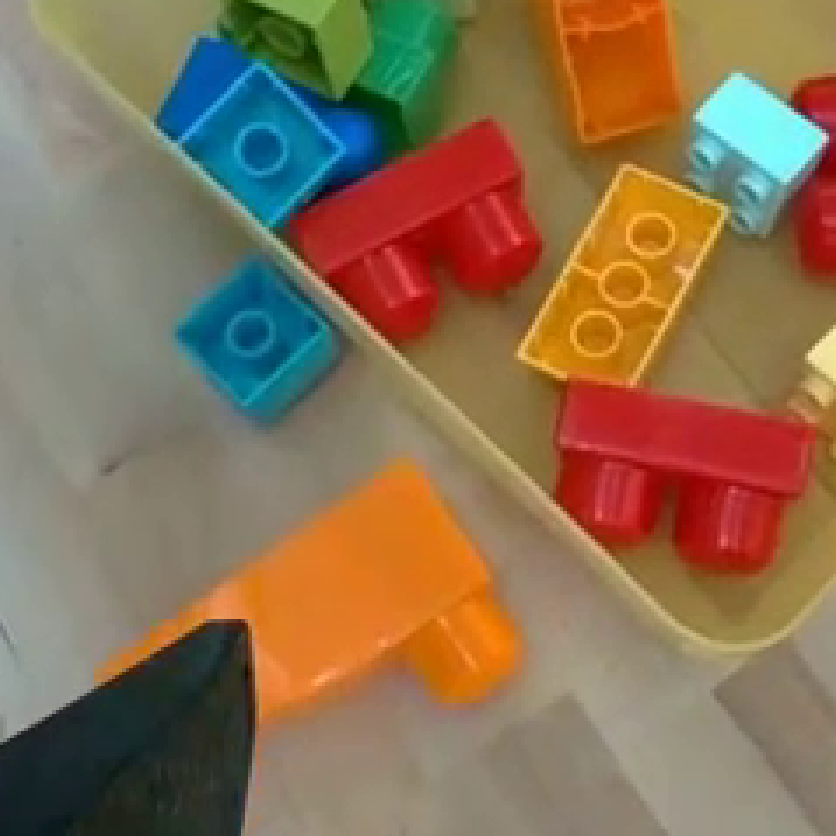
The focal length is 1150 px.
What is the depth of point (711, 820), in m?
0.291
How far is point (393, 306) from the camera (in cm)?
30.3
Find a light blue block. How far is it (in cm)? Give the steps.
Pixel: (753, 141)
Endpoints: (695, 119), (792, 188)
Apparent size = sqrt((792 - 695)^2 + (188 - 119)^2) = 119 px
Real size: about 3.2 cm
Distance from the camera = focal length * real size / apparent size = 1150 * 3.2 / 119 = 30.9 cm
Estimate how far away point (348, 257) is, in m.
0.298
